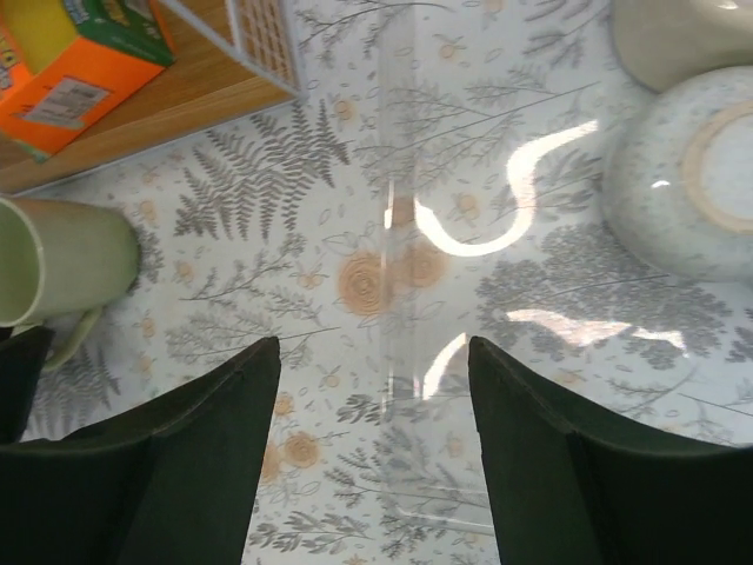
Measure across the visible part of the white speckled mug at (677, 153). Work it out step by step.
Physical size ≈ 8.3 cm
Endpoints: (677, 86), (677, 274)
Size in pixels = 274 − 86 = 188 px
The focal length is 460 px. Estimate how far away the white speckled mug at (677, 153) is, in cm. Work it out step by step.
Depth = focal length × physical size / size in pixels = 460 × 8.3 / 188 = 20.3 cm
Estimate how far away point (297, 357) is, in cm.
34.9
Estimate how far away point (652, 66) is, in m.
0.245
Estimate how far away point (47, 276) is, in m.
0.298
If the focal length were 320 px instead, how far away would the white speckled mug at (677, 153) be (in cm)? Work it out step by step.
Depth = focal length × physical size / size in pixels = 320 × 8.3 / 188 = 14.1 cm
